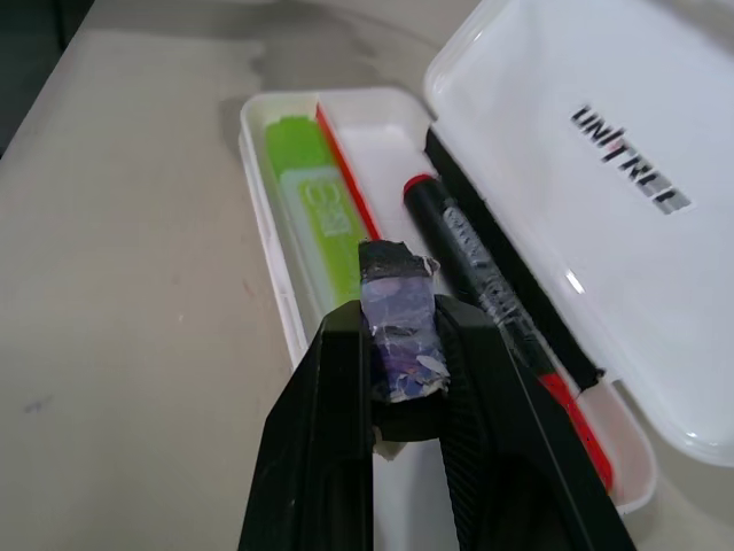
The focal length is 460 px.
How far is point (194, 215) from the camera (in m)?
0.197
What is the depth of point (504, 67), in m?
0.209
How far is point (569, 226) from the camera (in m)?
0.174
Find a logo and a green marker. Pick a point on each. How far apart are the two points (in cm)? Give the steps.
Logo: at (617, 152), depth: about 16.3 cm
Green marker: at (322, 215), depth: about 17.3 cm
Gap across the image: about 11.0 cm
Depth gap = 17.3 - 16.3 = 1.0 cm
Straight-line distance = sqrt(gap across the image^2 + depth gap^2) = sqrt(11.0^2 + 1.0^2) = 11.0 cm
